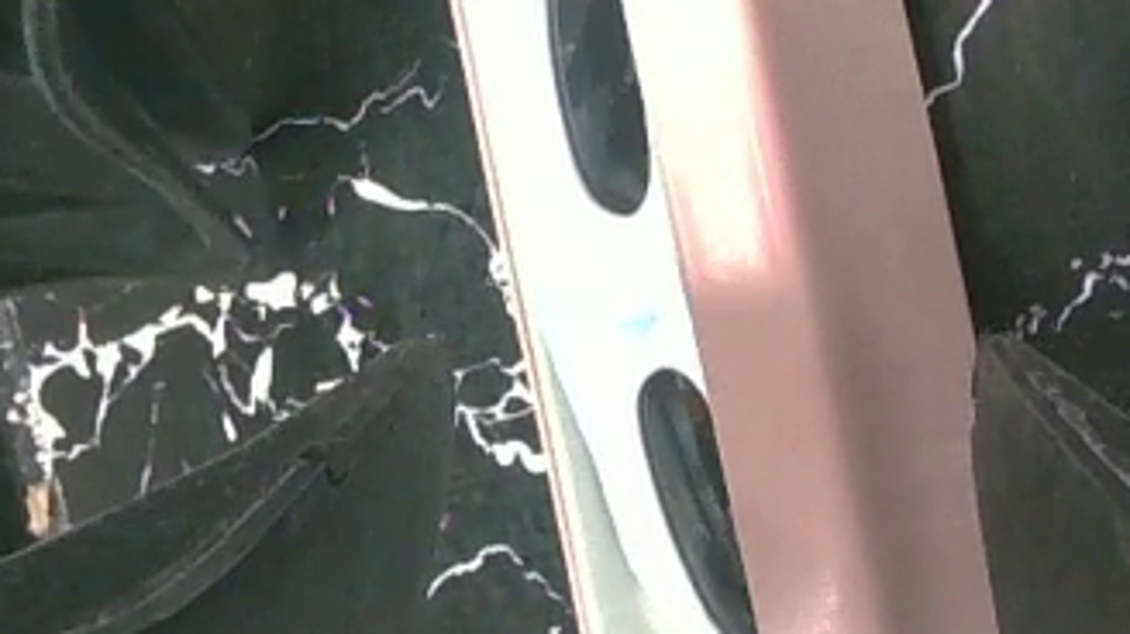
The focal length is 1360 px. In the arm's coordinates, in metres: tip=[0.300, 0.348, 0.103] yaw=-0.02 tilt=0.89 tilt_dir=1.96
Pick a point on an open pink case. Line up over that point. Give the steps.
Open pink case: at (773, 218)
Going straight down, the gripper lands at: (709, 375)
Offset right in the picture: about 0.008 m
Offset up in the picture: about 0.018 m
Picture right, in the arm's axes = (cos(yaw), sin(yaw)) = (cos(-0.02), sin(-0.02)) = (1.000, -0.020)
Picture up, in the arm's axes = (-sin(yaw), cos(yaw)) = (0.020, 1.000)
Move = offset right * picture right + offset up * picture up = 0.008 * (1.000, -0.020) + 0.018 * (0.020, 1.000) = (0.008, 0.018) m
Goal = tip + move = (0.300, 0.348) + (0.008, 0.018) = (0.308, 0.366) m
Distance to move = sqrt(0.008^2 + 0.018^2) = 0.01970 m
Lined up before moving (within 0.02 m)? 0.01970 < 0.02, so yes
